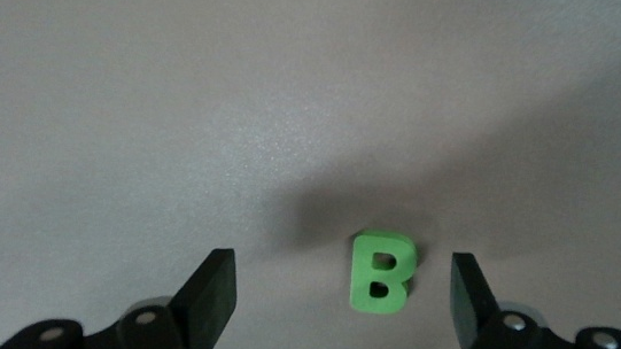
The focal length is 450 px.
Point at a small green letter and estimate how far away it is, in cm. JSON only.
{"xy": [383, 255], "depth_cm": 18.2}
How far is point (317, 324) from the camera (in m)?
0.189
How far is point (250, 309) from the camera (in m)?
0.192
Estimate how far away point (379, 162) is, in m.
0.181
